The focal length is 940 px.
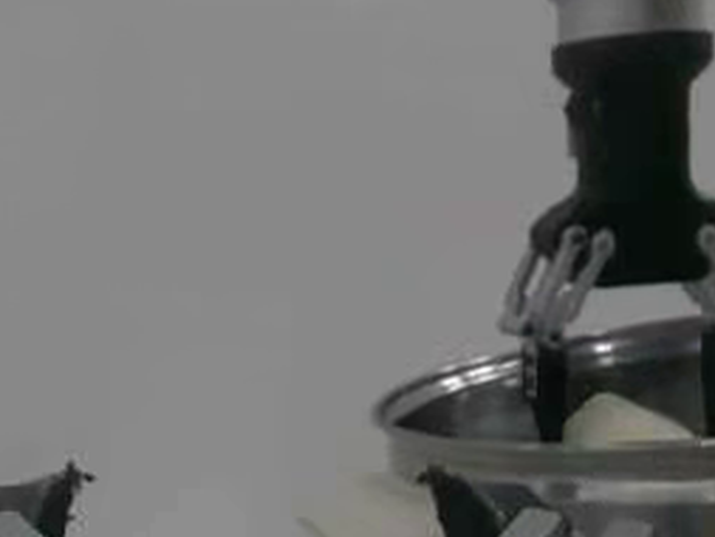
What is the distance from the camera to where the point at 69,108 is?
63.8 cm

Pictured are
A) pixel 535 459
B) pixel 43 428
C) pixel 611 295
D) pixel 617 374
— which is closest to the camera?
pixel 535 459

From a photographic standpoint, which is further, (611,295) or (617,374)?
(611,295)

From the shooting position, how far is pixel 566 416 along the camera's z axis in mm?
470

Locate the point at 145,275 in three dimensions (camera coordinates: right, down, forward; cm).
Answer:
(-15.3, 0.5, 65.6)

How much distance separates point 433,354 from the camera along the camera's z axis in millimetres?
721

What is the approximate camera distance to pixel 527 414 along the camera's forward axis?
46.8cm

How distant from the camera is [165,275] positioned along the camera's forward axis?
2.165 feet

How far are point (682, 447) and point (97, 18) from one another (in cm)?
52.0

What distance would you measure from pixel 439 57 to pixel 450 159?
0.252ft

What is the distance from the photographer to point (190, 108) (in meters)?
0.665

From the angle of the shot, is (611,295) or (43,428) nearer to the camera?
(43,428)

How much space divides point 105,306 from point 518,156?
13.11 inches

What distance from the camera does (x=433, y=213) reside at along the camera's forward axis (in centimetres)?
72.2

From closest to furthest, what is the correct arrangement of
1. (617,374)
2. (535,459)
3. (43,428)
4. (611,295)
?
1. (535,459)
2. (617,374)
3. (43,428)
4. (611,295)

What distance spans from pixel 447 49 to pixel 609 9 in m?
0.309

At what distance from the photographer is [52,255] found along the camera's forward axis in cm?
63.5

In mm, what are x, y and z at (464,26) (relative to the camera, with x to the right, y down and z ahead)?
(77, -182, 730)

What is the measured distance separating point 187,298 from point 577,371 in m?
0.289

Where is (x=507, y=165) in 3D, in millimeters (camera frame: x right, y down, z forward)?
(110, -78, 740)

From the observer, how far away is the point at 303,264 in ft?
2.267

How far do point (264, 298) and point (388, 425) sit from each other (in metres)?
0.330

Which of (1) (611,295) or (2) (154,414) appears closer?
(2) (154,414)
